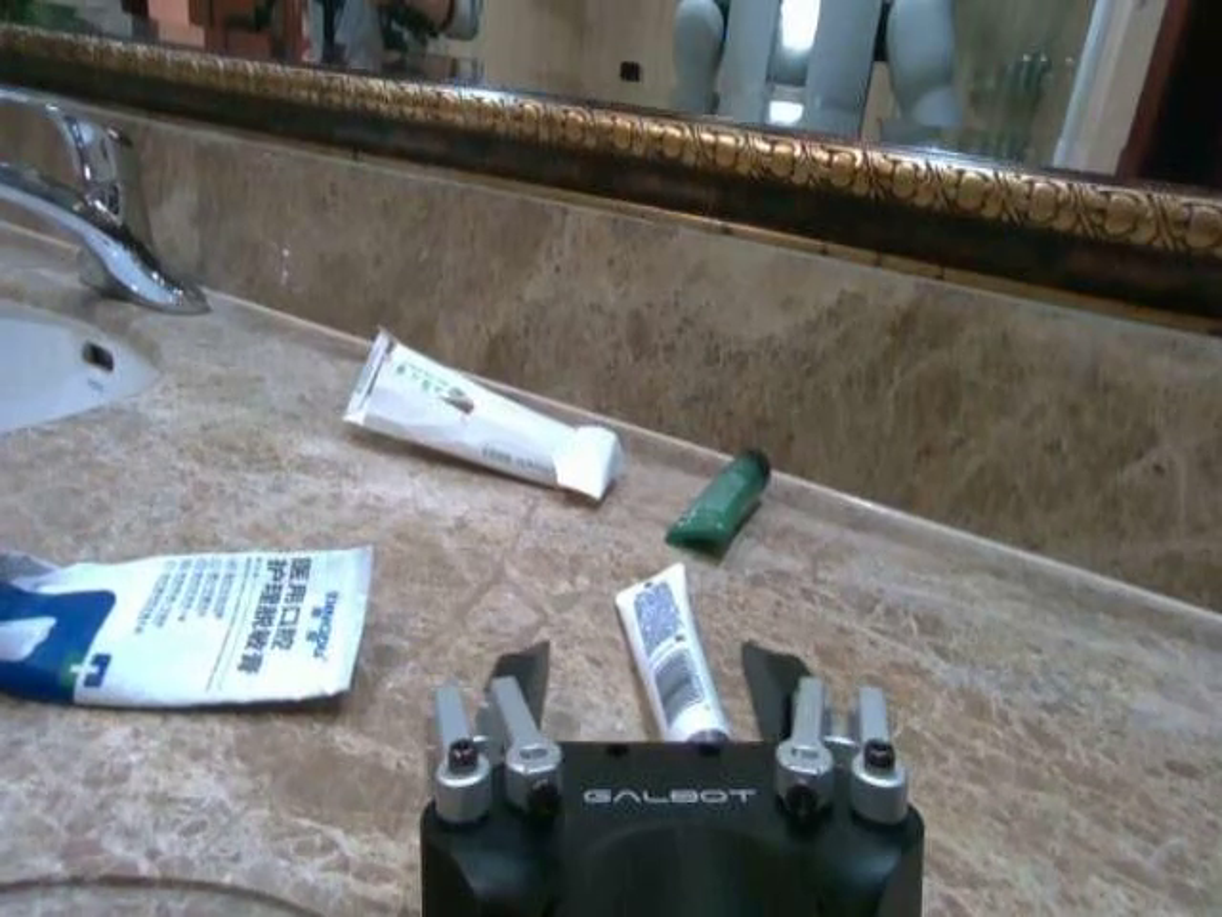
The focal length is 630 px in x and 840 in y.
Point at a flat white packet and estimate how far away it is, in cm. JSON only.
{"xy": [482, 419], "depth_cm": 39.0}
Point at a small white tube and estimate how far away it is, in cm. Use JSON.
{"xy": [667, 656], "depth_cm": 23.4}
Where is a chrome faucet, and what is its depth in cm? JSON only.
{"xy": [86, 213], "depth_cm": 54.0}
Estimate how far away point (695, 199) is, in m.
0.45
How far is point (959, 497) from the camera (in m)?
0.42
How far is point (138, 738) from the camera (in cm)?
19.1
